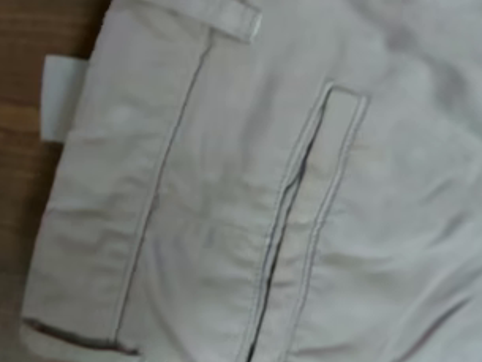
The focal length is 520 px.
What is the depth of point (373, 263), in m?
0.226
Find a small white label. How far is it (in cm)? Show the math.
Pixel: (62, 95)
Opposite edges: (54, 141), (66, 56)
Apparent size = sqrt((66 - 54)^2 + (141 - 56)^2) = 86 px
Actual size: about 3.7 cm
Distance = focal length * actual size / apparent size = 520 * 3.7 / 86 = 22.4 cm
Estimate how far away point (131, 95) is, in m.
0.198
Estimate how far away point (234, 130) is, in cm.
20.8
